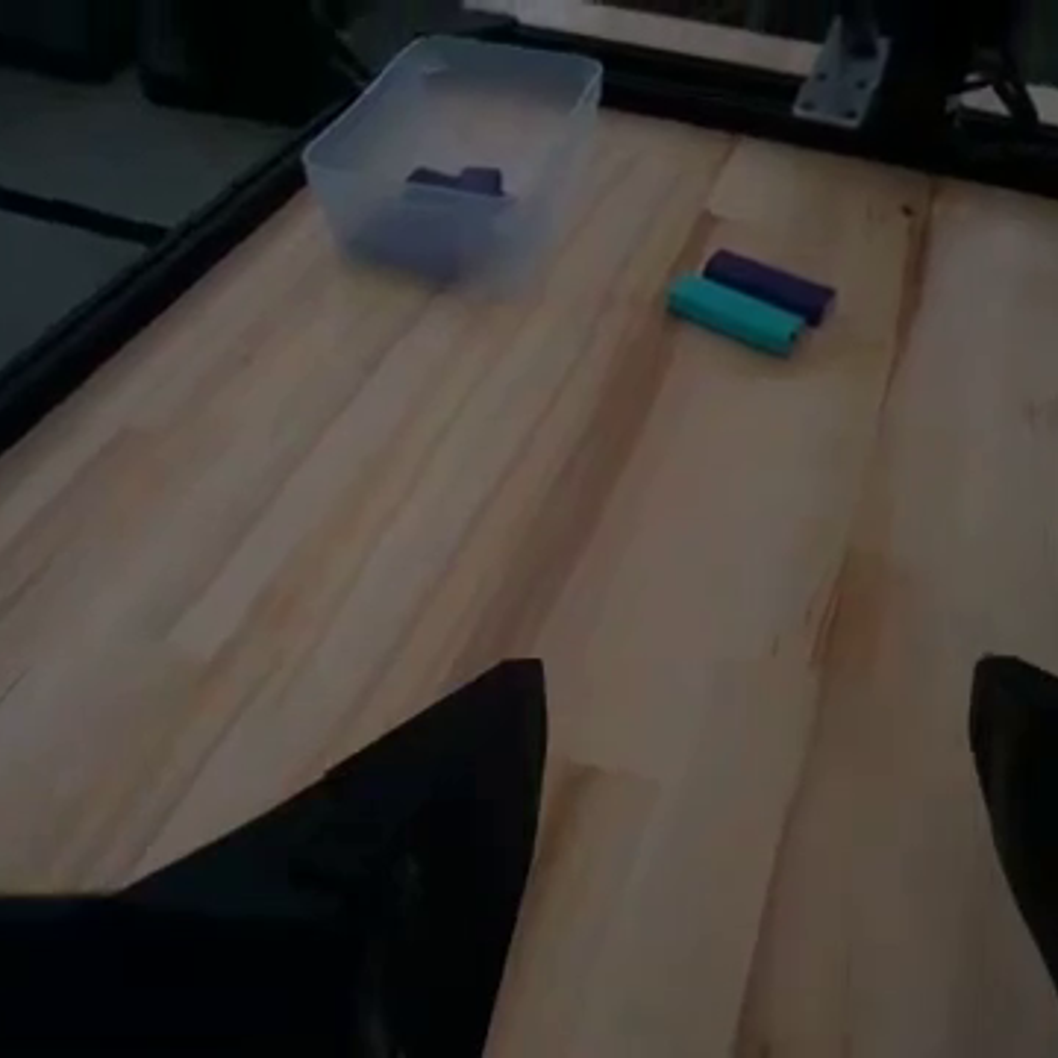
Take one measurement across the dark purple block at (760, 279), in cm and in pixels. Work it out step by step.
Real size ≈ 7.5 cm
Opposite edges: (712, 258), (828, 309)
Size in pixels = √((828 - 712)² + (309 - 258)²) = 127 px
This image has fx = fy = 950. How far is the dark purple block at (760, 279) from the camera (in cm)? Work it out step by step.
Distance from the camera = focal length · real size / size in pixels = 950 · 7.5 / 127 = 56.1 cm
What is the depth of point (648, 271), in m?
0.567
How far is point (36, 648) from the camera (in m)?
0.372
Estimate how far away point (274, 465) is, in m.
0.445
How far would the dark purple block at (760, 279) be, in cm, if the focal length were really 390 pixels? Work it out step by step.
Distance from the camera = focal length · real size / size in pixels = 390 · 7.5 / 127 = 23.0 cm
